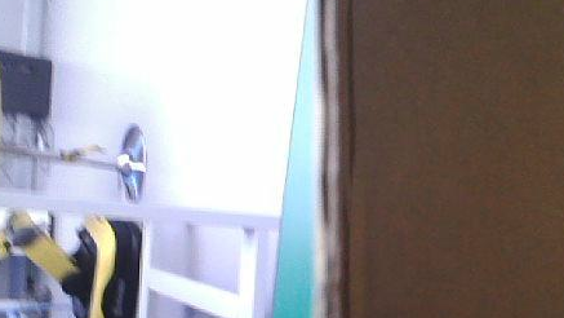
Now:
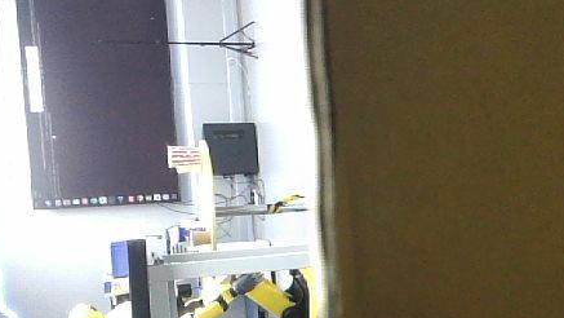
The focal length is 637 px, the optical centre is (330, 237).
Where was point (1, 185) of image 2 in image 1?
out of view
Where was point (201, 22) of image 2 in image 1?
out of view
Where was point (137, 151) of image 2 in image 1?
out of view
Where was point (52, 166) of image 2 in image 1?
out of view
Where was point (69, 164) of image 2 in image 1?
out of view
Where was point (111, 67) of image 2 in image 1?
out of view
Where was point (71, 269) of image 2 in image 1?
out of view
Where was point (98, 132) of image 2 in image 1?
out of view
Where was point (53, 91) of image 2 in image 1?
out of view
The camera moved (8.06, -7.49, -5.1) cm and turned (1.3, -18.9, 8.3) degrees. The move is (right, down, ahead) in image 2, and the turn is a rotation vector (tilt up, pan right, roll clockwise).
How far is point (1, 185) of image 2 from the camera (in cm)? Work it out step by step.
In image 1: out of view, so can't triangulate
Depth by eye ≈ 611.8 cm
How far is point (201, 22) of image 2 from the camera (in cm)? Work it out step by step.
In image 1: out of view, so can't triangulate
Depth by eye ≈ 659.7 cm
